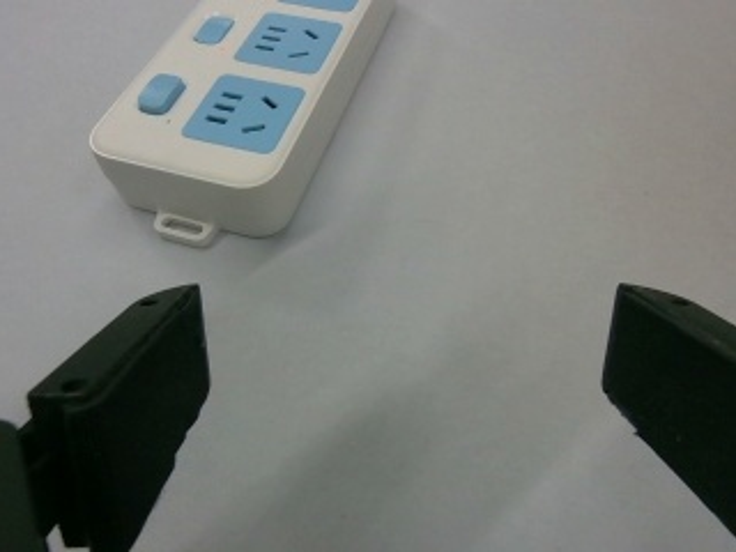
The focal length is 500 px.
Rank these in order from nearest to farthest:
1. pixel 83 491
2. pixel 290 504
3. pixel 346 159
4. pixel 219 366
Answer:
pixel 83 491
pixel 290 504
pixel 219 366
pixel 346 159

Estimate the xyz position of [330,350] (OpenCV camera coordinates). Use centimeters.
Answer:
(-1.2, 2.3, 15.6)

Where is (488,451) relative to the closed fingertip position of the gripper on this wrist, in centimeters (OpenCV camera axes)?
(2.4, 4.3, 2.7)

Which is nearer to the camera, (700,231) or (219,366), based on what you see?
(219,366)

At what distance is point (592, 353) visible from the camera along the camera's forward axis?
0.155 metres

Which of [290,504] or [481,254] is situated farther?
[481,254]

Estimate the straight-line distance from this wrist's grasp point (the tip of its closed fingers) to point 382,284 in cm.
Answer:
5.7

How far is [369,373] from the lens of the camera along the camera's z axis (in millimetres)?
152

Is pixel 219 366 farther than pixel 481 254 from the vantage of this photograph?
No

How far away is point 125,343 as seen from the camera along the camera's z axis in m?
0.073

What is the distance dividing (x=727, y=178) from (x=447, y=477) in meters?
0.162

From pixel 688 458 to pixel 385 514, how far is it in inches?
3.07

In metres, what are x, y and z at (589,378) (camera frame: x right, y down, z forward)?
(0.067, 0.031, 0.150)

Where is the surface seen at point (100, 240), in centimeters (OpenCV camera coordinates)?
(-9.7, -1.3, 18.0)

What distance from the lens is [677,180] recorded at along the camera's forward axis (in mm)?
193

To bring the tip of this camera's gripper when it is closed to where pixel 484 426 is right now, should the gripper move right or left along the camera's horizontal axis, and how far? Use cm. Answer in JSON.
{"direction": "right", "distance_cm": 2.3}

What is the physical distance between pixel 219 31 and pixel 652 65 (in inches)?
7.69

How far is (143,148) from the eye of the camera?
0.539 ft

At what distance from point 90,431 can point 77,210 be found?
0.153 metres

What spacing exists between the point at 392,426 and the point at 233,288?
70mm

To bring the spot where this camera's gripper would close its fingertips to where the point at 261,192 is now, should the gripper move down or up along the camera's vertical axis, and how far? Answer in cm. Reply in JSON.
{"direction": "up", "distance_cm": 3.3}

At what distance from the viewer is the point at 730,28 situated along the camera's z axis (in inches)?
9.71

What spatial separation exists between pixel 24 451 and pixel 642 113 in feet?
0.789

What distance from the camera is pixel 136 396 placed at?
7.1 centimetres

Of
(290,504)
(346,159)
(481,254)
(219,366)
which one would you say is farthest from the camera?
(346,159)

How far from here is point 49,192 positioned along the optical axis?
0.630 ft

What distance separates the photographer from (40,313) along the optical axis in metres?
0.164
